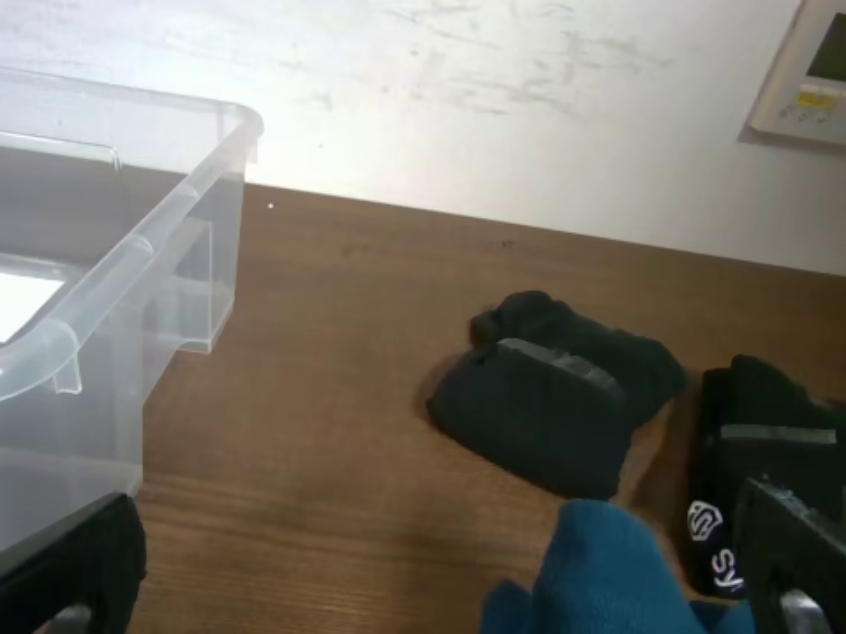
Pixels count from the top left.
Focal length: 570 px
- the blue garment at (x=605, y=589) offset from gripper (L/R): right 0.05 metres
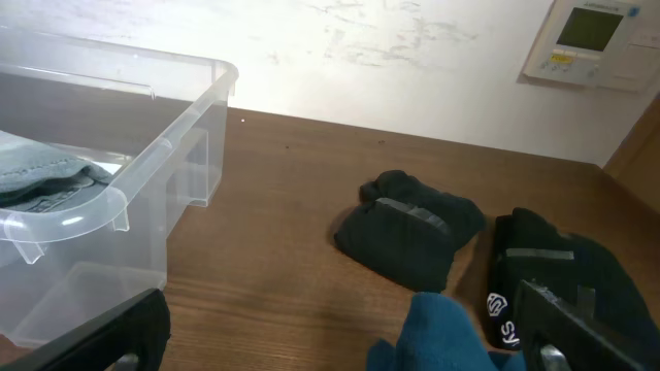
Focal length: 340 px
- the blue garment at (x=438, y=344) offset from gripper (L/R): right 0.05 metres
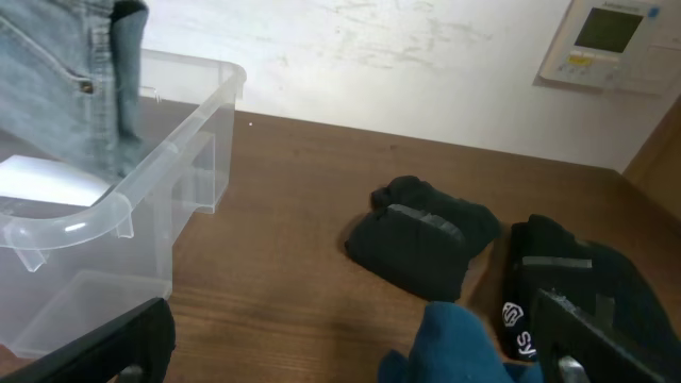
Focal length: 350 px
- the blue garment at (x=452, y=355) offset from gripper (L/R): right 0.05 metres
